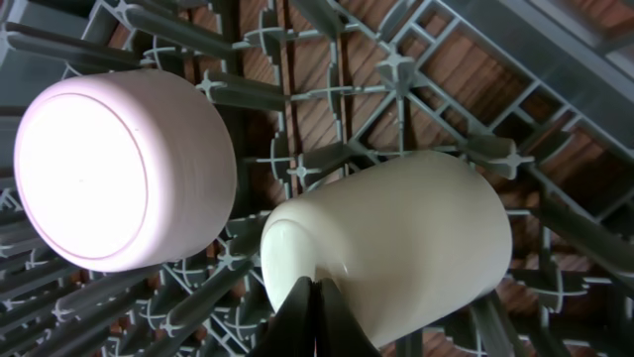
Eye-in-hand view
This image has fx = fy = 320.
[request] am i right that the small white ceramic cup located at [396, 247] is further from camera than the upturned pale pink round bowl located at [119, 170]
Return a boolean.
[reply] False
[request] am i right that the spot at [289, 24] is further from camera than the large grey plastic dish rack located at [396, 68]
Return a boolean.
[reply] True
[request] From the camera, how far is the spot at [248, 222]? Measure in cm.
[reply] 20.8 cm.
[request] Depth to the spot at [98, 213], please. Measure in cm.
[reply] 15.2 cm.
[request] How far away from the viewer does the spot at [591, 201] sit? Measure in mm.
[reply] 174 mm.
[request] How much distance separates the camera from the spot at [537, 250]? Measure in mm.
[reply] 189 mm.
